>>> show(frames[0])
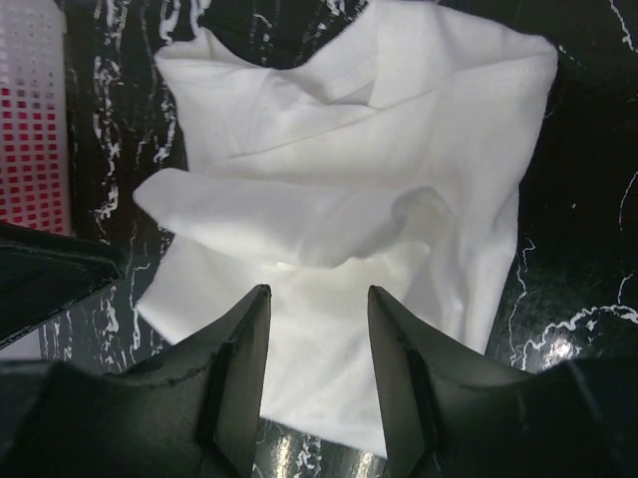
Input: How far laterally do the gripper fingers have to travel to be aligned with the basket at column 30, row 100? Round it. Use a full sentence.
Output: The horizontal offset in the image from the tool tip to the basket at column 30, row 100 is 29 cm left.
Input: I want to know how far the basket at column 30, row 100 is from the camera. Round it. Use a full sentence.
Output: The camera is separated from the basket at column 30, row 100 by 38 cm.
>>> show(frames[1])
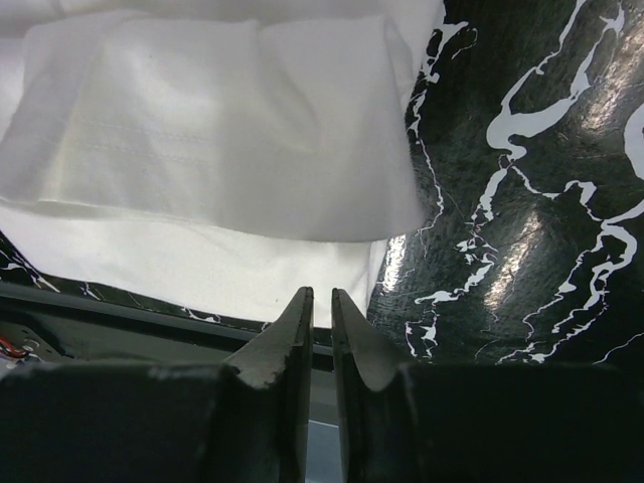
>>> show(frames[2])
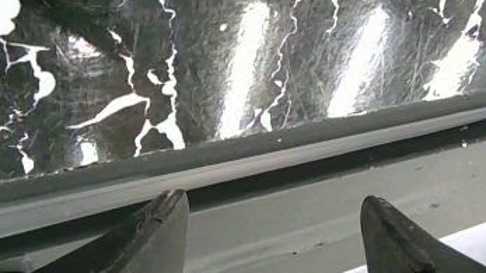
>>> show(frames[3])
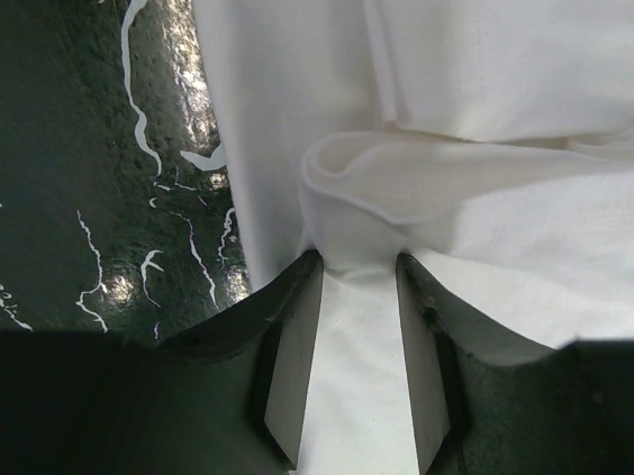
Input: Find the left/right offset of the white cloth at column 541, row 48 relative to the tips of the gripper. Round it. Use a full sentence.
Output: The off-center distance of the white cloth at column 541, row 48 from the gripper centerline is 5 cm right.
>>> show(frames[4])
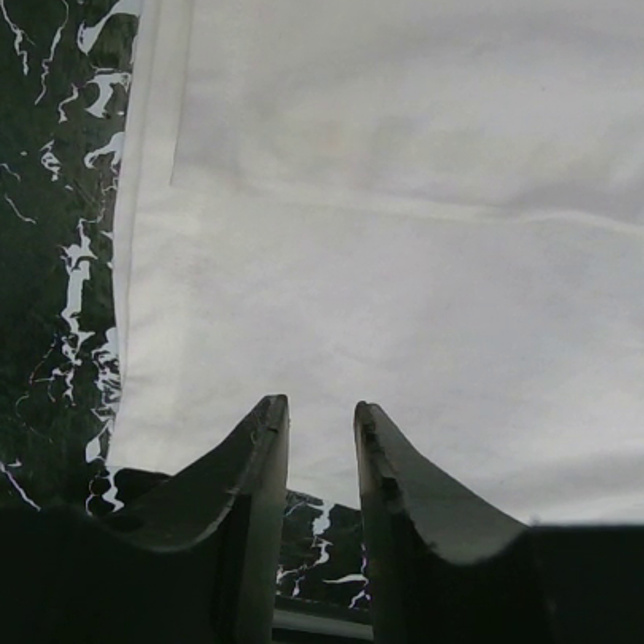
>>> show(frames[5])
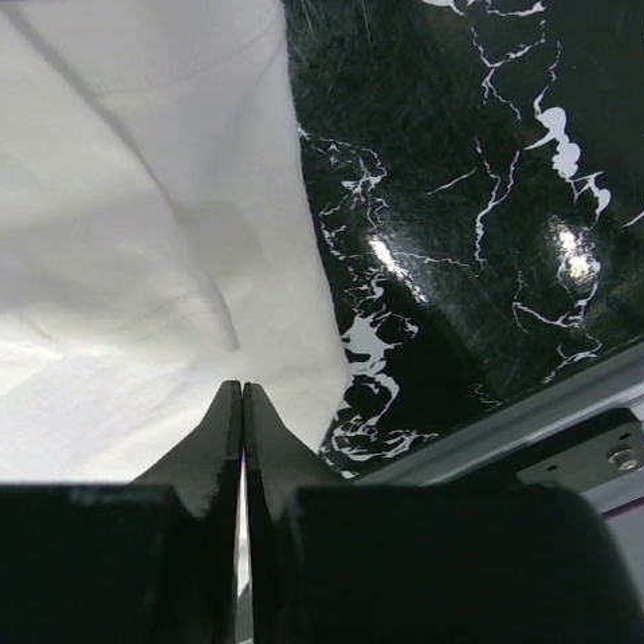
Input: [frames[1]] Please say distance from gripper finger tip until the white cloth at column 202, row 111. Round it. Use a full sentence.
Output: The distance separating the white cloth at column 202, row 111 from the fingertips is 8 cm.
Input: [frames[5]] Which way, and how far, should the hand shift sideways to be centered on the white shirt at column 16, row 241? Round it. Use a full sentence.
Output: The TCP must translate sideways to align with the white shirt at column 16, row 241, by 6 cm left.
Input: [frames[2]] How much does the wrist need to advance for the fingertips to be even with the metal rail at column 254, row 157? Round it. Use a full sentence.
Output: Along the gripper's pointing direction, the metal rail at column 254, row 157 lies ahead of the fingertips by 5 cm.
